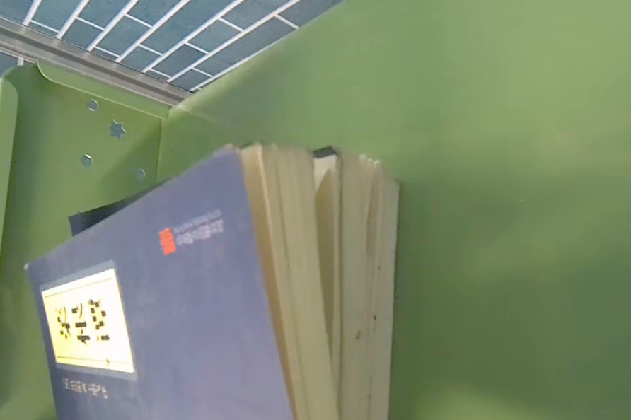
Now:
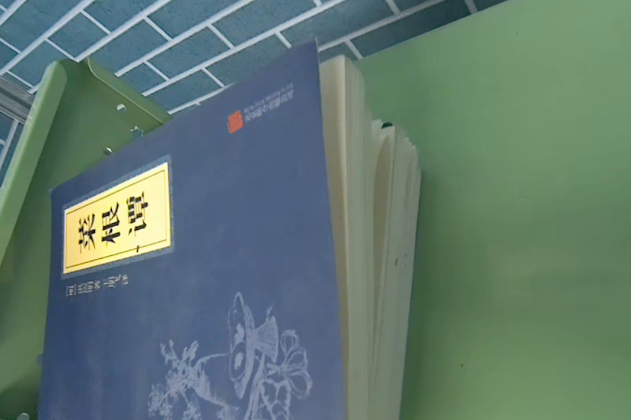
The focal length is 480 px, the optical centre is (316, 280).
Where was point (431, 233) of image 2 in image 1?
[412, 254]
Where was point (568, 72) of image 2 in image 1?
[595, 7]
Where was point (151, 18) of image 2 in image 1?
out of view
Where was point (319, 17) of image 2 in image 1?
out of view
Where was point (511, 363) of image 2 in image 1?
out of view
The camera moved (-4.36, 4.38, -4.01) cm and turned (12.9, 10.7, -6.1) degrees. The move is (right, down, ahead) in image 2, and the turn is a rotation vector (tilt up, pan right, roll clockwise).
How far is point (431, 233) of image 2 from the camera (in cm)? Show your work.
In image 1: (412, 254)
Lens distortion: small
Without the rotation = (412, 254) rotated by (-12.9, -10.7, 6.1) degrees = (318, 368)
Disparity in y = 368 - 233 = 135 px
Pixels from centre = 368 - 280 = 88 px
Depth = (focal length * move down - pixels from centre * move ahead) / disparity = (480 * 4.38 - 88 * (-4.01)) / 135 = (2102.4 - (-352.88)) / 135 = 2455.28 / 135 = 18.2 cm
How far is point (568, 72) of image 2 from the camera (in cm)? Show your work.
In image 1: (595, 7)
Lens distortion: small, but non-square pixels can throw off triangulation
Estimated depth ~ 17.1 cm
